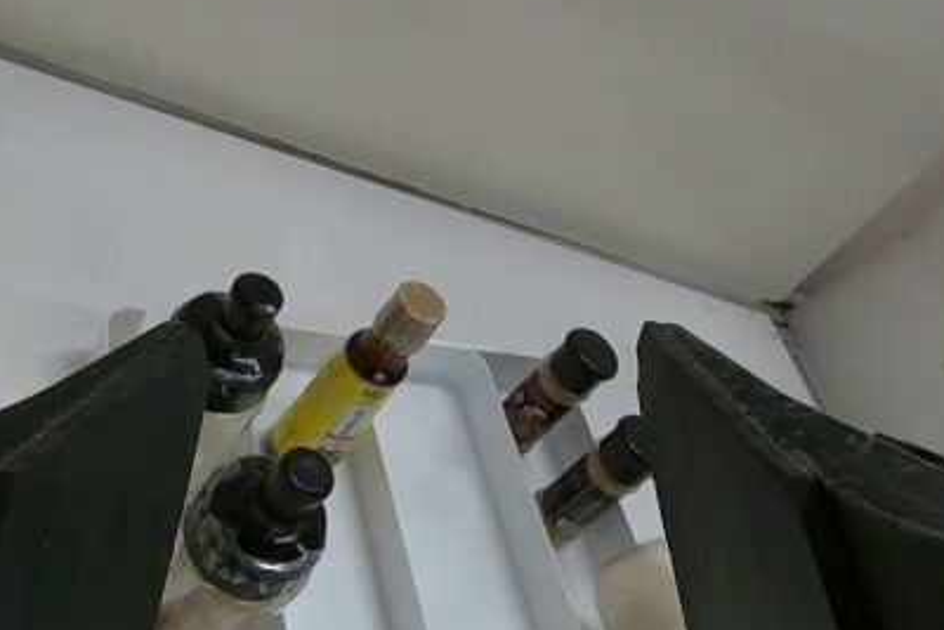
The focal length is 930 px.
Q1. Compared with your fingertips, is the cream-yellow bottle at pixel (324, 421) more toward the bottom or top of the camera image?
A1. bottom

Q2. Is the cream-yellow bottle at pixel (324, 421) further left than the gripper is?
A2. yes

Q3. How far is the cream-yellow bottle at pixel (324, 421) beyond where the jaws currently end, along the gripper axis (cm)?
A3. 15.9

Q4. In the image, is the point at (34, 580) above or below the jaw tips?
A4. below

